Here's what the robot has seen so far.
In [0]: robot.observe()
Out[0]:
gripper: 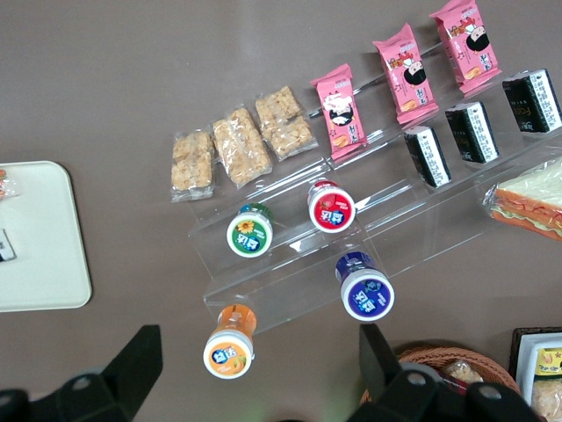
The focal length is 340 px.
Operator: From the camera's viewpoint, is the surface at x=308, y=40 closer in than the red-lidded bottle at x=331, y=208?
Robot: No
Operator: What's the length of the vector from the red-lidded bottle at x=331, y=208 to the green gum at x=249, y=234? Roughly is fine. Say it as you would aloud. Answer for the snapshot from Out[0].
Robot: Ten centimetres
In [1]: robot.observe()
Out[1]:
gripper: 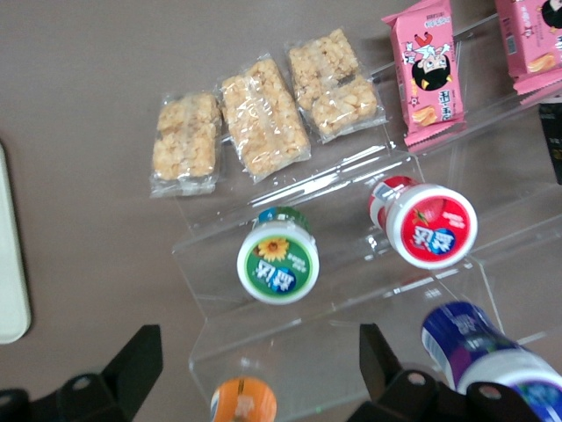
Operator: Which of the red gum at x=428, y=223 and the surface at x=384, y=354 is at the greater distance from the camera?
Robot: The red gum at x=428, y=223
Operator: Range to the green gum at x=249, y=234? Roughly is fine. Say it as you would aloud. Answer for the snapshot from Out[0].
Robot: Forty-one centimetres
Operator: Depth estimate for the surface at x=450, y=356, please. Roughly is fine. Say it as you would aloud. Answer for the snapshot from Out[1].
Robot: Twenty-one centimetres
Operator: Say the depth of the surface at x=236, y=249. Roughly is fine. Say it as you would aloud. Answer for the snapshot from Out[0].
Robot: Forty-two centimetres
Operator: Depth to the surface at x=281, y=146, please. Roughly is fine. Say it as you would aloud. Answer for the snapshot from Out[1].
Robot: Thirty-three centimetres
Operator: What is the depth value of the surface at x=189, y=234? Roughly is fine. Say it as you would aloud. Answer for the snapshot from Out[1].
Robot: Forty centimetres
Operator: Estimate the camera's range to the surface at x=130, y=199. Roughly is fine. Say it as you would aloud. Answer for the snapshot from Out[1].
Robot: Thirty-nine centimetres
